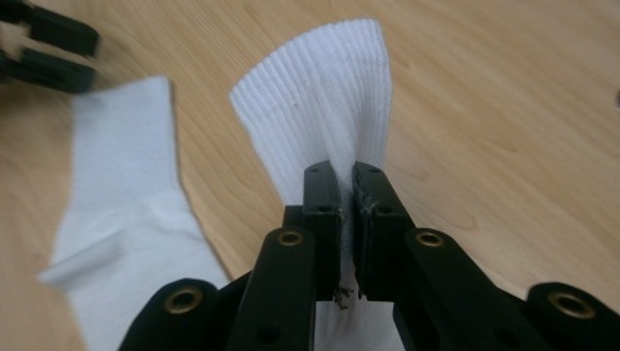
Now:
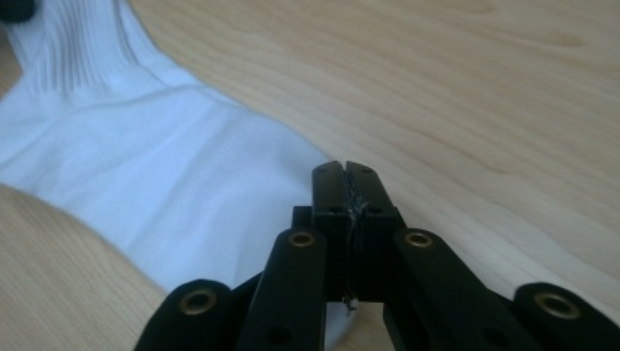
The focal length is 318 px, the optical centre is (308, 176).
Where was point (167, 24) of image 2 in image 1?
[186, 156]
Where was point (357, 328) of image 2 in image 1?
out of view
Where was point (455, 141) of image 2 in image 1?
out of view
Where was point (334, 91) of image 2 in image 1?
hidden
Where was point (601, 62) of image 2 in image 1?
hidden
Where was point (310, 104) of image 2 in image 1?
hidden
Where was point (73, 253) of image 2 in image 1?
out of view
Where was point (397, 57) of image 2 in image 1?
hidden
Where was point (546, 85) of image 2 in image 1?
hidden
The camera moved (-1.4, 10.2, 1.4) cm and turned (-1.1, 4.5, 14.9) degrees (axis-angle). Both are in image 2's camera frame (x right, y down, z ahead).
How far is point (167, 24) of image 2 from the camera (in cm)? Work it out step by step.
Same point in image 1: (186, 156)
Lens distortion: small
Without the rotation = (186, 156) rotated by (1.1, -4.5, -14.9) degrees = (155, 186)
Disparity in y = 186 - 24 = 162 px
Pixels from centre = 186 - 176 = 10 px
Depth = (focal length × move down - pixels from centre × move ahead) / disparity = (318 × 10.2 - 10 × 1.4) / 162 = (3243.6 - 14) / 162 = 3229.6 / 162 = 19.9 cm
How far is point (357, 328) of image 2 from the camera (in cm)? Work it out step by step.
Same point in image 1: out of view, so can't triangulate
Depth ≈ 12.1 cm
